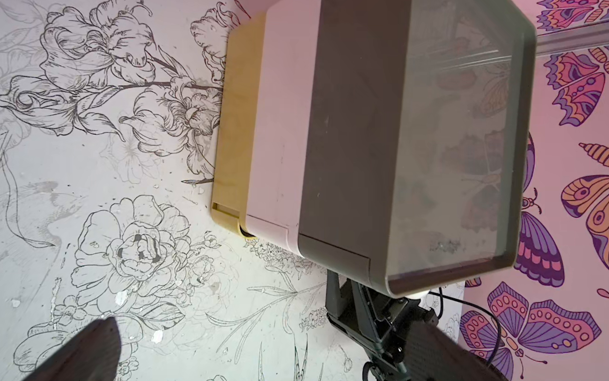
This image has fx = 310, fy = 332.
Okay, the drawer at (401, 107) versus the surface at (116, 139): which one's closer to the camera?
The drawer at (401, 107)

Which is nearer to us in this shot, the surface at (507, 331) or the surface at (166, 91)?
The surface at (166, 91)

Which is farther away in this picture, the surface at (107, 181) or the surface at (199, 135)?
The surface at (199, 135)

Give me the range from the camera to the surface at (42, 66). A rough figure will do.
22 centimeters

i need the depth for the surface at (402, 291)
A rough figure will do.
20 centimeters

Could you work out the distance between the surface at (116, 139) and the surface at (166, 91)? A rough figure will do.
6 centimeters

